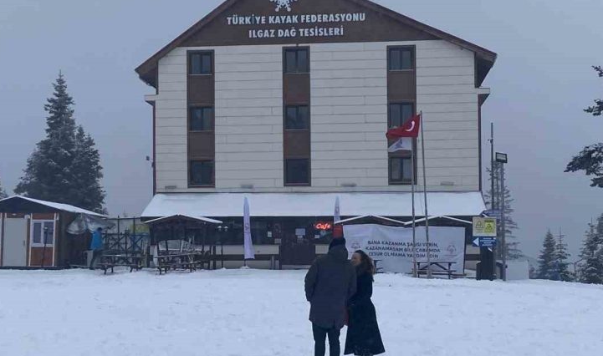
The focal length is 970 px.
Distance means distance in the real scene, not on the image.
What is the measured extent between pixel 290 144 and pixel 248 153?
6.48 feet

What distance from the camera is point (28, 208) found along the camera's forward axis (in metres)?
39.7

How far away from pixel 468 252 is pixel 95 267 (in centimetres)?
1588

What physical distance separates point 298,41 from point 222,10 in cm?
387

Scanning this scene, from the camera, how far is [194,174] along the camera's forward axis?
148 feet

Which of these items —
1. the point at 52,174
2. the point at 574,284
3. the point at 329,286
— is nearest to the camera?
the point at 329,286

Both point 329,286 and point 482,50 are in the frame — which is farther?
point 482,50

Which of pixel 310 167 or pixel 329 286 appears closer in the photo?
pixel 329 286

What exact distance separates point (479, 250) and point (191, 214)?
12456 mm

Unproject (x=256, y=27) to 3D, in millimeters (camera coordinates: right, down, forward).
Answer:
(-2109, -7004, 45445)

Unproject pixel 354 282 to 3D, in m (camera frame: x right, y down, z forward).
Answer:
(0.63, 1.25, 11.73)

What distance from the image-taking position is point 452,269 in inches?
1378

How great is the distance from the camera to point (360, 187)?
44.6 metres

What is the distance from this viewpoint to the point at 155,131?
147 ft

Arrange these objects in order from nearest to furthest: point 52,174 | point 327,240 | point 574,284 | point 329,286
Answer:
point 329,286 → point 574,284 → point 327,240 → point 52,174

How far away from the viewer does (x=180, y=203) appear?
43827 millimetres

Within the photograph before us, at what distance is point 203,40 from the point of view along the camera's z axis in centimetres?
4549

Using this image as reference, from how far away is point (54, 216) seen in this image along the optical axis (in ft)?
131

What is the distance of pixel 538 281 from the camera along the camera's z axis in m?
37.6

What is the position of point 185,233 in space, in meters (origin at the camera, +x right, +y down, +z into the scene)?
(-4.85, 2.32, 40.43)

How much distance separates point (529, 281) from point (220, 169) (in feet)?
49.5

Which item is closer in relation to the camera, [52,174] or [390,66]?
[390,66]

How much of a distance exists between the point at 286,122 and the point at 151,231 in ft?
28.3
